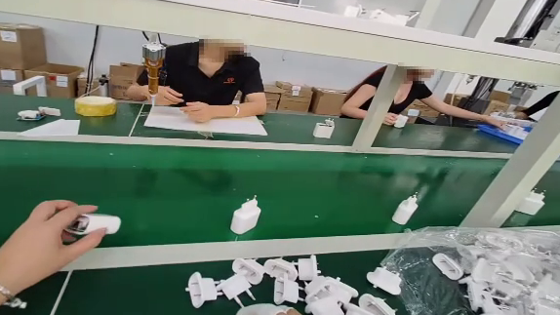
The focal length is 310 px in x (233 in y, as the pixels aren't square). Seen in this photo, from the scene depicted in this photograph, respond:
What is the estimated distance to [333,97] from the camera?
149.88 inches

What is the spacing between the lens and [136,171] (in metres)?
1.09

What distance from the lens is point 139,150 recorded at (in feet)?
3.31

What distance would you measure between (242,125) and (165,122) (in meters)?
0.25

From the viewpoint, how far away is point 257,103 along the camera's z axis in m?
1.15

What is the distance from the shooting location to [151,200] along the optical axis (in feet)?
3.56

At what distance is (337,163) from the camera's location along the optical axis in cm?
111.3

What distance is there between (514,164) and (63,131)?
3.354 ft

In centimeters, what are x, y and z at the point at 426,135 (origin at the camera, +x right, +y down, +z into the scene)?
(85.9, -18.0, 187.6)

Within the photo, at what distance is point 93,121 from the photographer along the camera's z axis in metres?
0.99

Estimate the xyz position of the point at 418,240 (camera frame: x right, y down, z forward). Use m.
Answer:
(0.206, 0.160, 0.509)

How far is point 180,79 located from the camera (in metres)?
1.11

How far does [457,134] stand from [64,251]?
2.04 m

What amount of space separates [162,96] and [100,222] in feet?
2.23

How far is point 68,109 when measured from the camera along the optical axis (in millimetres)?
1175

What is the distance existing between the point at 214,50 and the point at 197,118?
1.441 ft

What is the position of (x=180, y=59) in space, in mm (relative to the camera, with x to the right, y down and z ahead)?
(-371, -482, 1073)
